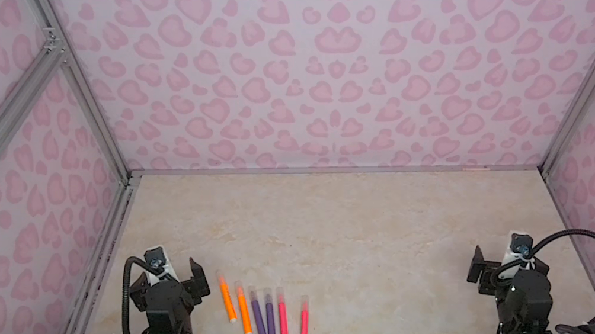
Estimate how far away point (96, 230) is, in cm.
115.0
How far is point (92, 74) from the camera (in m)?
1.03
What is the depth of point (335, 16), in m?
0.95
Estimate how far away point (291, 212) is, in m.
1.15
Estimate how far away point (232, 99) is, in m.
1.09
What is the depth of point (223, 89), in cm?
107.2
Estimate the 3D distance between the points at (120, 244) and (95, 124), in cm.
30.7
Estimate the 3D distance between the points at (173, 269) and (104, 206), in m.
0.49
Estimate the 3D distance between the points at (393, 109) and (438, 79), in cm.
12.9
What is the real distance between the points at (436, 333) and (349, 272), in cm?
23.0
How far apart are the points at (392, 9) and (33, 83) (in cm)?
72.8
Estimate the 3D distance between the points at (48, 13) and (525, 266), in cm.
103.9
